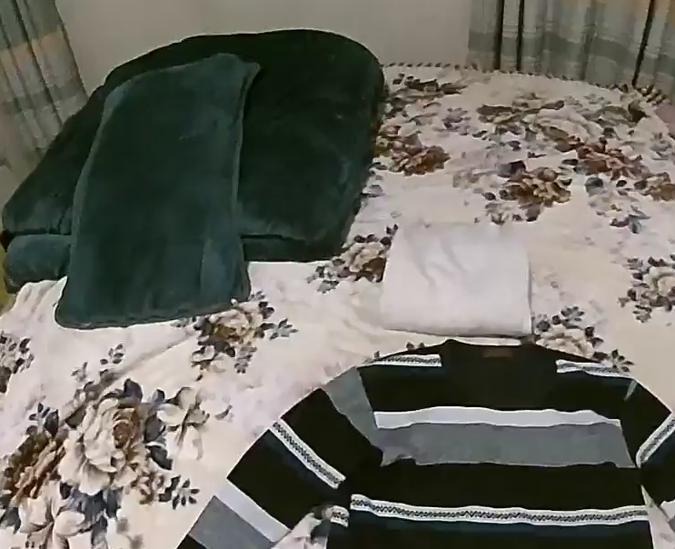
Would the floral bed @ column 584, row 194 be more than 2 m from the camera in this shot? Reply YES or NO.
NO.
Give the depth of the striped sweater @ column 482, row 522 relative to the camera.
0.639 m.
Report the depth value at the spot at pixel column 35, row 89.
1.837 m.
